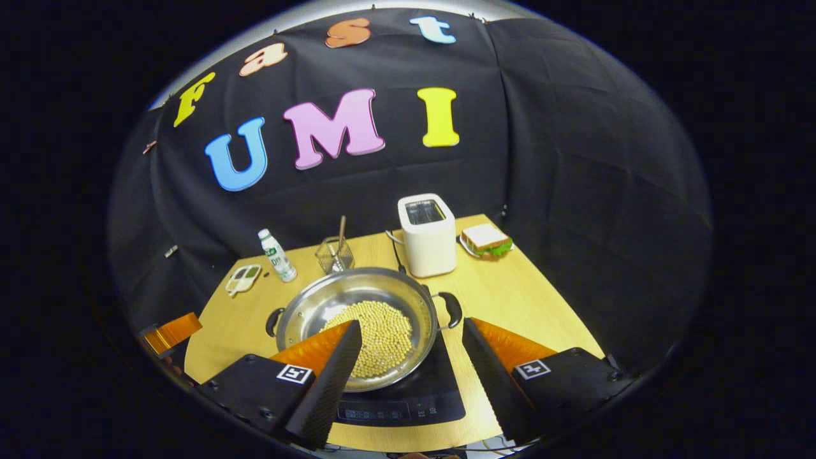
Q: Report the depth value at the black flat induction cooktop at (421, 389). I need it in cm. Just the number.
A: 22.4
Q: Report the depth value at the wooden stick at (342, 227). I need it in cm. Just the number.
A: 59.1
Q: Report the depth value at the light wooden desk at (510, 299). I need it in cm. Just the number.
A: 38.7
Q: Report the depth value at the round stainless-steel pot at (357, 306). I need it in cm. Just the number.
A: 38.8
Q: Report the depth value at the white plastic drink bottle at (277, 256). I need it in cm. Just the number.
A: 53.3
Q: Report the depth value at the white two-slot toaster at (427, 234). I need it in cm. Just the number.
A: 44.0
